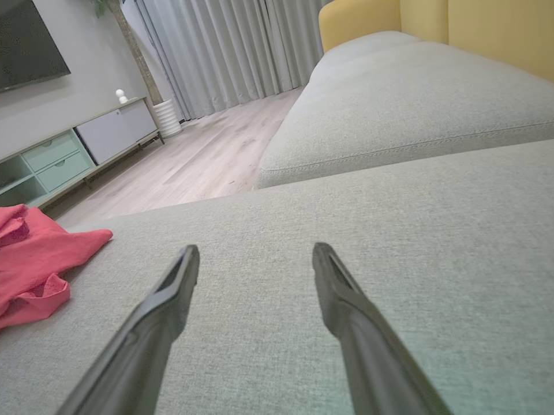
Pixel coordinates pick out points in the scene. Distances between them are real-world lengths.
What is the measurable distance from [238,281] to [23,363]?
19.1 centimetres

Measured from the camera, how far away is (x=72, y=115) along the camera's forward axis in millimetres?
2343

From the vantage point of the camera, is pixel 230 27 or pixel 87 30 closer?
pixel 87 30

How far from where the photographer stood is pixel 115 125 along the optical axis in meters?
2.355

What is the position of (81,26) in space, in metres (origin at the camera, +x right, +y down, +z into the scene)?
(-1.802, -1.685, 2.551)

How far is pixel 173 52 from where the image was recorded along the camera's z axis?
348.6cm

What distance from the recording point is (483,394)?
117 mm

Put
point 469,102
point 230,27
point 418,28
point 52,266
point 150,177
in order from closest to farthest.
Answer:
point 52,266 → point 469,102 → point 418,28 → point 150,177 → point 230,27

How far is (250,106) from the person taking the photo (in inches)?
128.26

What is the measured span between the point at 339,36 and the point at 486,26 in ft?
5.766

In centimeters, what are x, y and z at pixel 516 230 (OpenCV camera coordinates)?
(15.4, 1.5, 19.2)

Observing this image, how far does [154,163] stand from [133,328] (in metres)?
2.520

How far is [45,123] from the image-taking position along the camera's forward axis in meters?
2.121

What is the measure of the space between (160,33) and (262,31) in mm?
1237

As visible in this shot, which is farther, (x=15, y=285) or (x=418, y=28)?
(x=418, y=28)

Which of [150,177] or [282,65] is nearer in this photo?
[150,177]

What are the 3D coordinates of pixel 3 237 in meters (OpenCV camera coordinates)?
(-0.281, 0.030, 0.262)

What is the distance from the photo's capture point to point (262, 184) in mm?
575

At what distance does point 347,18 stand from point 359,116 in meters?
2.206

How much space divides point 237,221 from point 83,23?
3.359 meters

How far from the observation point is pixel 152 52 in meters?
3.469

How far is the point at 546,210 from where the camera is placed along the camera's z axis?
202 mm

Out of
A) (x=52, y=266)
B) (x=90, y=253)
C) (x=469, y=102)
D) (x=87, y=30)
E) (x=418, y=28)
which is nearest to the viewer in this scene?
(x=52, y=266)
